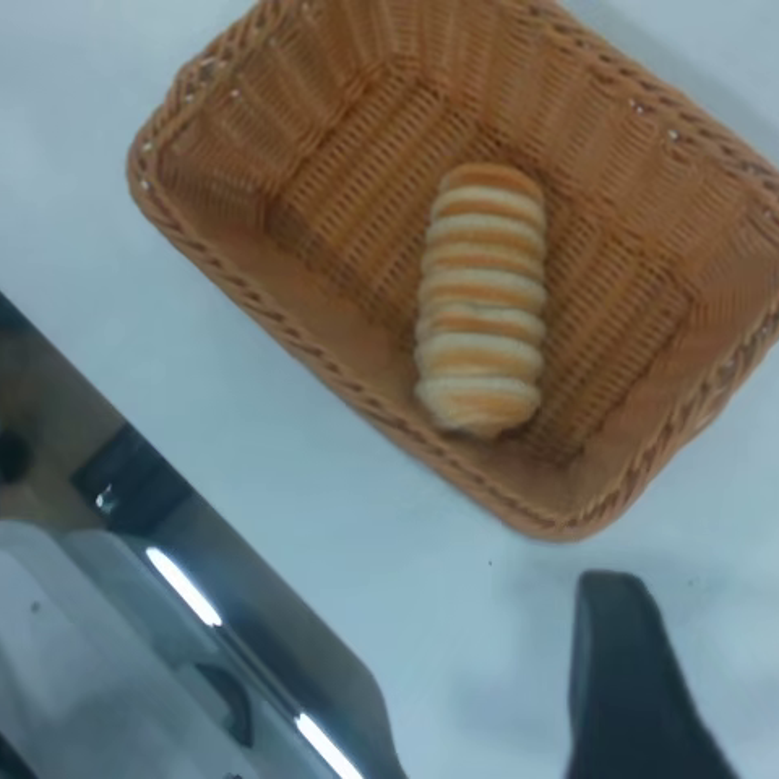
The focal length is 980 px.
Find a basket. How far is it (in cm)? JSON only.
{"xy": [641, 211], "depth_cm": 51.0}
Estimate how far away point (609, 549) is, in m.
0.511
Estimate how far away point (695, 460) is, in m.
0.513
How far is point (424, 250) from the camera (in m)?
0.535
